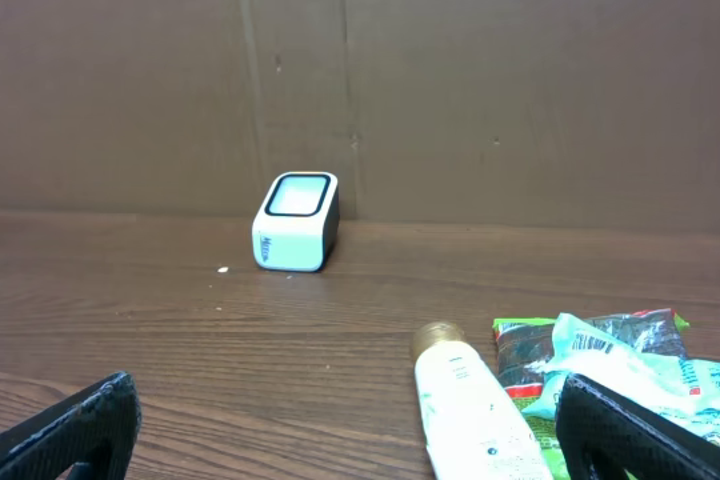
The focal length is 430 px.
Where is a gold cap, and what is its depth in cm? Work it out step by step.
Position in the image: (436, 332)
Edges: (411, 347), (458, 327)
Size in the image = √((458 - 411)² + (347 - 327)²) = 51 px
True size ≈ 4.0 cm
Depth = focal length × true size / size in the image = 430 × 4.0 / 51 = 33.7 cm
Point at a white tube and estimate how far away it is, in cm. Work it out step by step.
Position in the image: (480, 440)
Edges: (424, 428), (506, 394)
Size in the image = √((506 - 424)² + (428 - 394)²) = 89 px
True size ≈ 5.8 cm
Depth = focal length × true size / size in the image = 430 × 5.8 / 89 = 28.0 cm
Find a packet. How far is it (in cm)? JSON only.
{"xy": [710, 395], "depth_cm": 22.9}
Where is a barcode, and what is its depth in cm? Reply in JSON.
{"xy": [587, 342], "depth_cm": 27.9}
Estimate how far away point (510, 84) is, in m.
0.536
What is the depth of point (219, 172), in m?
0.709
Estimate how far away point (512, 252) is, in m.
0.536
